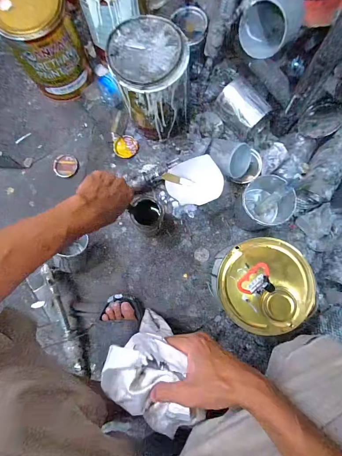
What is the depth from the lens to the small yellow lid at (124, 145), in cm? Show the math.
Opposite edges: (113, 147), (138, 147)
Physical size across the line of sight ≈ 7.0 cm
Size in the image = 138 − 113 = 25 px
Focal length ≈ 270 px
Depth = focal length × physical size / size in the image = 270 × 7.0 / 25 = 75.6 cm
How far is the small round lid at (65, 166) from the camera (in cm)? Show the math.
Opposite edges: (52, 166), (79, 166)
Physical size across the line of sight ≈ 7.1 cm
Size in the image = 79 − 52 = 27 px
Depth = focal length × physical size / size in the image = 270 × 7.1 / 27 = 71.0 cm
